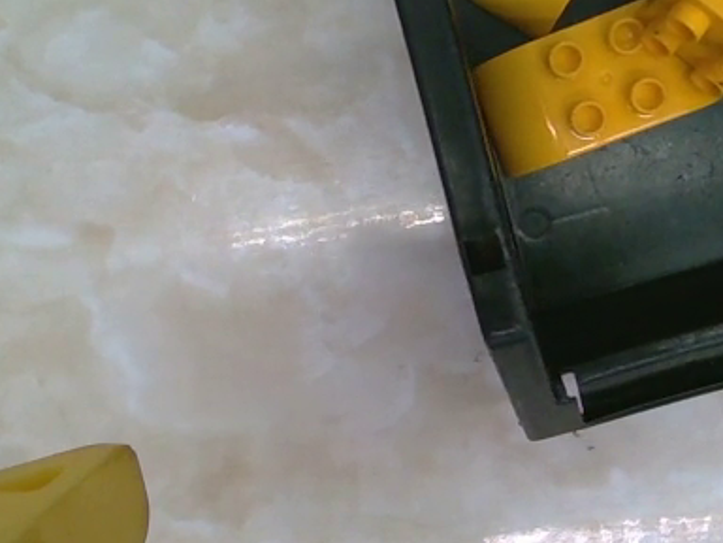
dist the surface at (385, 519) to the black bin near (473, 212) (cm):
13.0
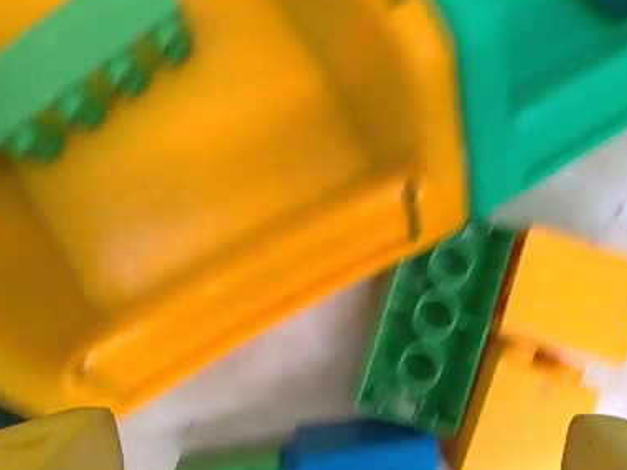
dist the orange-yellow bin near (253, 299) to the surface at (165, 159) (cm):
6.0
